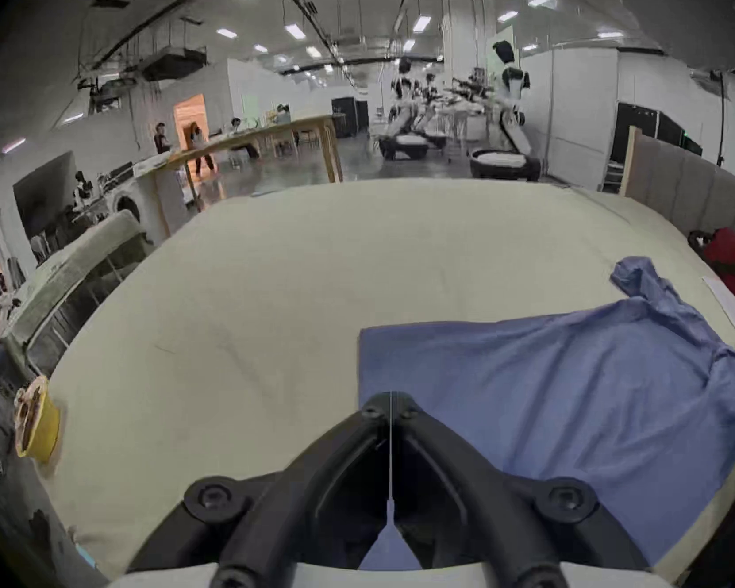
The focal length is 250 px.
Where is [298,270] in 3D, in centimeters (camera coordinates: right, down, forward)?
(-12.4, -4.2, 43.9)

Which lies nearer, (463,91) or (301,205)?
(301,205)

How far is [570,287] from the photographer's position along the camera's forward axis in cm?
32.1

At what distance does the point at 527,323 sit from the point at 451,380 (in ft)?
0.443

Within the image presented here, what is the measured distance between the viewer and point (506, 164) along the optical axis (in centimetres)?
186.5

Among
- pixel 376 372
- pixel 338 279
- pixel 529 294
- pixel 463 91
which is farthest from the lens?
pixel 463 91

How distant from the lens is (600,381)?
0.189 metres

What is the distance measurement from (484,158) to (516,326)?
91.73 inches

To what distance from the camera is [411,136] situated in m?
3.042

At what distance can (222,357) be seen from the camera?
29.8 cm

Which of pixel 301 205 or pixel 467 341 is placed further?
pixel 301 205

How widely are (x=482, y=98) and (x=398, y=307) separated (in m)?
2.299

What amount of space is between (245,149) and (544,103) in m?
6.069

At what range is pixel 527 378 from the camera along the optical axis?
220mm

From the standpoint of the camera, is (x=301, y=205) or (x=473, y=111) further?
(x=473, y=111)

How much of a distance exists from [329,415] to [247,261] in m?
0.388

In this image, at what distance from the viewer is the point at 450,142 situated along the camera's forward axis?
3840mm

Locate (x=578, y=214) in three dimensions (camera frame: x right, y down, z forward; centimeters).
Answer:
(62.5, -23.5, 54.6)

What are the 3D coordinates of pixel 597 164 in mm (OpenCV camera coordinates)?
(2365, -1343, 1620)

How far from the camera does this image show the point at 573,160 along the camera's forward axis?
76.21 inches

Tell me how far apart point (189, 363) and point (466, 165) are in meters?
3.543

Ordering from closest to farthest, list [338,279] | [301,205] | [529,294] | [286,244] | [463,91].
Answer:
[529,294], [338,279], [286,244], [301,205], [463,91]

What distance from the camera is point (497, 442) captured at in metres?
0.178
